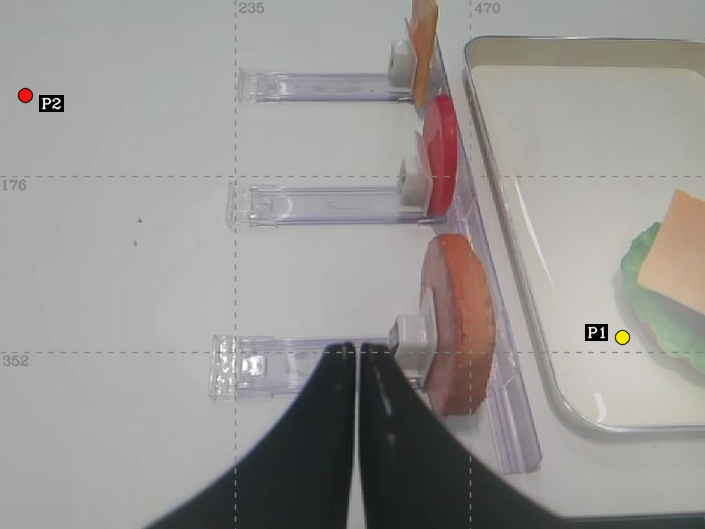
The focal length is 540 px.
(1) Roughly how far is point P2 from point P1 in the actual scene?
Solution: Somewhere around 48.5 centimetres.
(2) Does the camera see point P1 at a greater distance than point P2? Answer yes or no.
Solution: No
